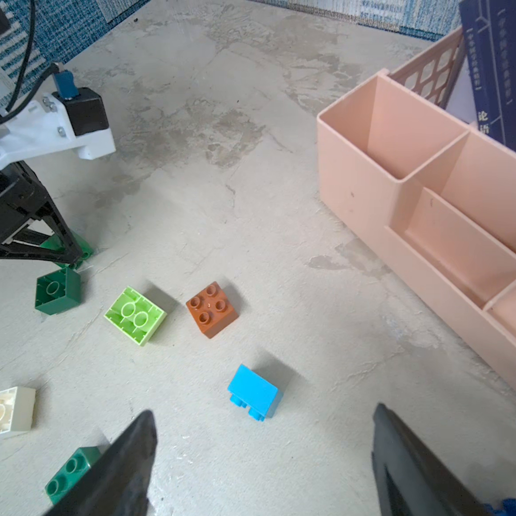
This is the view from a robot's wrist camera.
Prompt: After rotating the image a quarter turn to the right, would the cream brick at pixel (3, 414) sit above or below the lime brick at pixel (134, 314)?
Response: above

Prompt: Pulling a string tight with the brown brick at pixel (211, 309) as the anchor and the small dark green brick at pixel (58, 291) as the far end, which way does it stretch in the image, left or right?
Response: left

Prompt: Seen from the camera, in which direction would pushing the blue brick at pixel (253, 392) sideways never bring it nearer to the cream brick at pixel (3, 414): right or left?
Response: right

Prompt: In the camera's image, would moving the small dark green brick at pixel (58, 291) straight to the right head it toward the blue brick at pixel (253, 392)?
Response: yes

